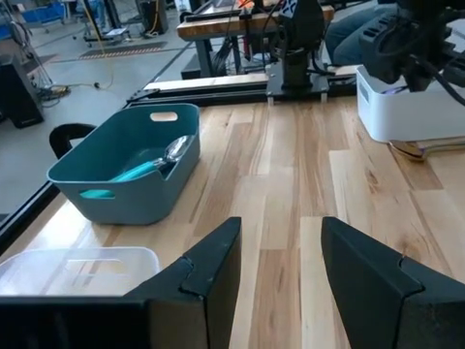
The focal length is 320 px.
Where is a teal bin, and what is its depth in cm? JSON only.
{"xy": [129, 141], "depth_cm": 51.9}
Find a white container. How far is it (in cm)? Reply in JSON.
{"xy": [417, 115], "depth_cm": 43.7}
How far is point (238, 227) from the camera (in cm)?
9.6
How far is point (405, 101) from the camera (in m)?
0.42
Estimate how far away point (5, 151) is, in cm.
263.5
